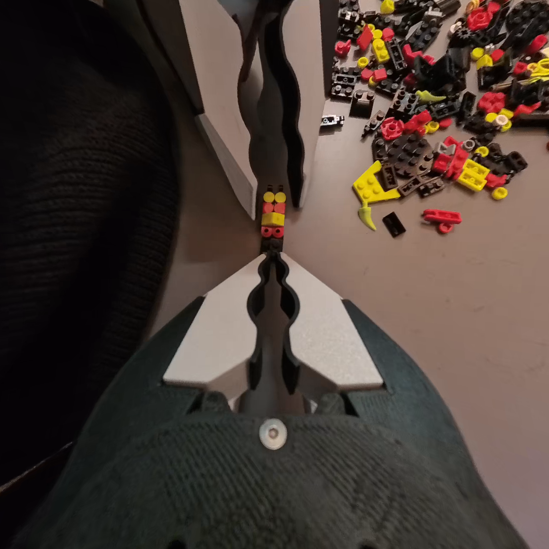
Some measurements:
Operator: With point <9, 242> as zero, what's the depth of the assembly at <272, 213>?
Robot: Compared with point <9, 242>, the assembly at <272, 213> is farther from the lens by 0.064 m.
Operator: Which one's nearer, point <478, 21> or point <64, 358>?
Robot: In this photo, of point <478, 21> and point <64, 358>, the one closer to the camera is point <64, 358>.
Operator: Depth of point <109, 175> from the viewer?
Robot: The estimated depth of point <109, 175> from the camera is 0.122 m.
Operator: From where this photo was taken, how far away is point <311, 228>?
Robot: In camera coordinates, point <311, 228> has a depth of 0.167 m.
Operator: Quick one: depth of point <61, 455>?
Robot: From the viewpoint of this photo, point <61, 455> is 0.174 m away.
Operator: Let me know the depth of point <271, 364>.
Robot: In this image, the depth of point <271, 364> is roughly 0.155 m.
